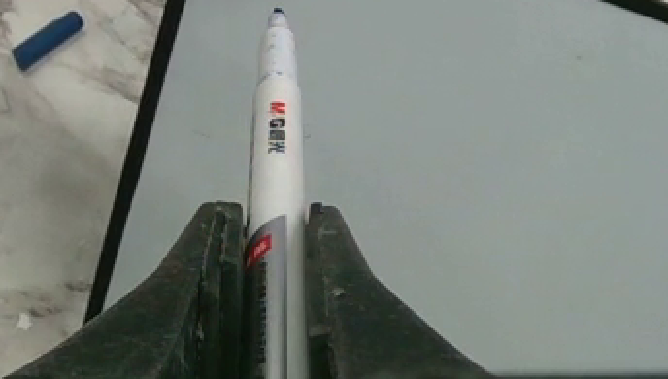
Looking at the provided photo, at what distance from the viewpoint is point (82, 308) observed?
0.370m

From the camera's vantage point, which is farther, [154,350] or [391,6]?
[391,6]

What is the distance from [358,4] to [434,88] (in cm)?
3.6

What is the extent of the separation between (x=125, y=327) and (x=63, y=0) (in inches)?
15.38

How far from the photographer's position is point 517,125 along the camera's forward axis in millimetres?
270

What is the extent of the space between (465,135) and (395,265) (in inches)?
2.08

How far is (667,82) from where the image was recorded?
26.0cm

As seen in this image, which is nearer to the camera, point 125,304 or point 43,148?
point 125,304

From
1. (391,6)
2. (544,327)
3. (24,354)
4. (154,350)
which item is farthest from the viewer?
(24,354)

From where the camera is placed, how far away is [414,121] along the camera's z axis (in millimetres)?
272

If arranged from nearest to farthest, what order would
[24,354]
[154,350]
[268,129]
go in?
[154,350] < [268,129] < [24,354]

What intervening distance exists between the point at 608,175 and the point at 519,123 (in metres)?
0.034

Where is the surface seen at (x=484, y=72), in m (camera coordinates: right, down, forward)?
(0.047, -0.037, 0.264)

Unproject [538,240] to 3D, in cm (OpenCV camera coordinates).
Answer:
(6.8, 1.6, 28.5)

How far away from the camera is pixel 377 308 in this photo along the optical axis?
0.098 metres

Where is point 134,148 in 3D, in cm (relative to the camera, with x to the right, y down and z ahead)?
(-6.9, -1.4, 28.9)

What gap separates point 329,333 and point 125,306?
24mm

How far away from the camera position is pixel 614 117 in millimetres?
266

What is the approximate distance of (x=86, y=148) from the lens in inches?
15.99

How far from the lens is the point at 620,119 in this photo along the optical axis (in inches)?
10.48

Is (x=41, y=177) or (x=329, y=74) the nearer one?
(x=329, y=74)

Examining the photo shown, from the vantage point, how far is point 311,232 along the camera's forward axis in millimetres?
129
